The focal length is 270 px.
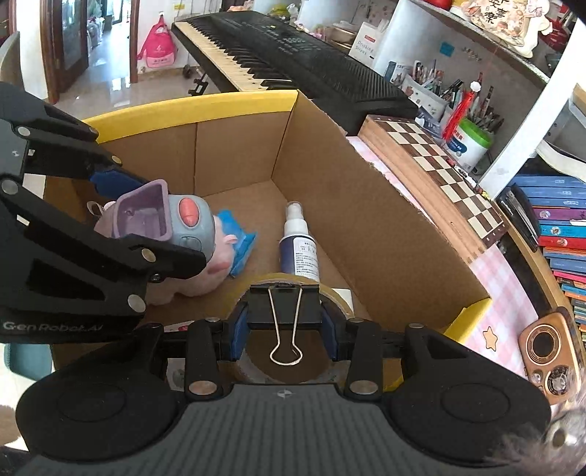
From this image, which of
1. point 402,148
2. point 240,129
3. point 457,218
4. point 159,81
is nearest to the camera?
point 240,129

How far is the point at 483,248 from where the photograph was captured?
0.294 meters

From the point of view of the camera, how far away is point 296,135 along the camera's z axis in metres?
0.251

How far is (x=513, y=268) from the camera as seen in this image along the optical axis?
382 mm

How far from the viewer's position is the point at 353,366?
0.214ft

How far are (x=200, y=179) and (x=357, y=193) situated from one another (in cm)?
15.0

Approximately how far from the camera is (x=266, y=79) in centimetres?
45.9

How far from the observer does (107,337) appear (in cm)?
7.0

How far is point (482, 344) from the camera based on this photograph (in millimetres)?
255

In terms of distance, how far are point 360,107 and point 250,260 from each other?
13.86 inches

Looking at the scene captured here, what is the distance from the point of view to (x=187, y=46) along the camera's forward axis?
25.40 inches

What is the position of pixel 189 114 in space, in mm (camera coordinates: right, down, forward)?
(-73, -101, 189)

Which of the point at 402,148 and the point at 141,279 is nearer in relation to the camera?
the point at 141,279

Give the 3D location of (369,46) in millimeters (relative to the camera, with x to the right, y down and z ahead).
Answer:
(240, -540, 581)

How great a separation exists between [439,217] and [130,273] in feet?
1.261

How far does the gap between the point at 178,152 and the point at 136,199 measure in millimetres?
100

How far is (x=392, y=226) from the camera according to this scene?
189 millimetres

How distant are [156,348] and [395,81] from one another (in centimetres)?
78.8

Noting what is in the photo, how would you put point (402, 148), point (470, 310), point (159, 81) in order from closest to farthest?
point (470, 310), point (402, 148), point (159, 81)

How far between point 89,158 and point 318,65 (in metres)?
0.559

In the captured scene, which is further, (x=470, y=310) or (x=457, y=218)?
(x=457, y=218)

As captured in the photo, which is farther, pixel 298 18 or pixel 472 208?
pixel 298 18

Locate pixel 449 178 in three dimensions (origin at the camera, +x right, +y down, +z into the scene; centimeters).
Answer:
(26.4, -10.2, 36.4)
